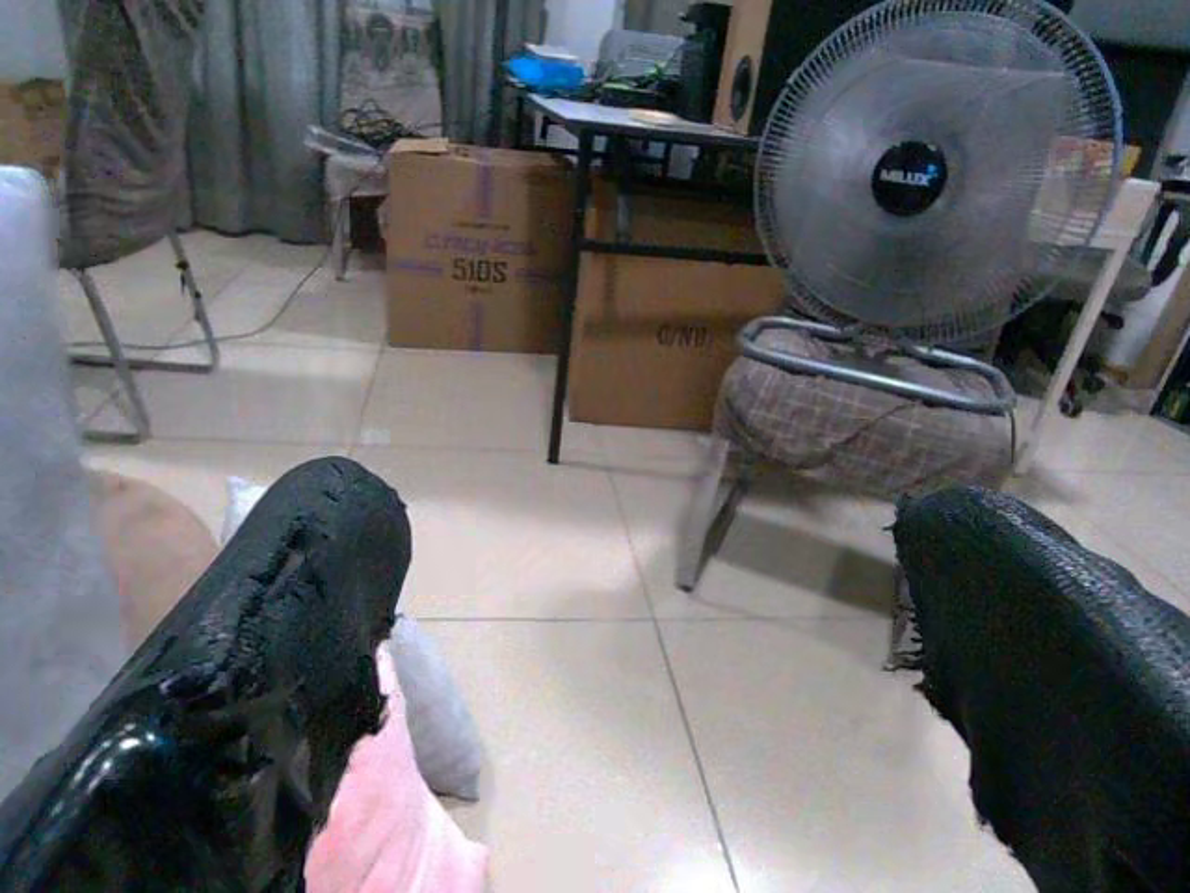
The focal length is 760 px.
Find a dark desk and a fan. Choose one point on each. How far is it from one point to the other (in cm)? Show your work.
Dark desk: at (640, 131), depth ≈ 128.2 cm
Fan: at (941, 168), depth ≈ 99.6 cm
Difference in the image plane ≈ 41.5 cm
Depth difference = 128.2 - 99.6 = 28.6 cm
Total distance = sqrt(difference in the image plane^2 + depth difference^2) = sqrt(41.5^2 + 28.6^2) = 50.4 cm
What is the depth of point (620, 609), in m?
1.207
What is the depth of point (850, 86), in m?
1.025
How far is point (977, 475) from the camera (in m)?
0.994
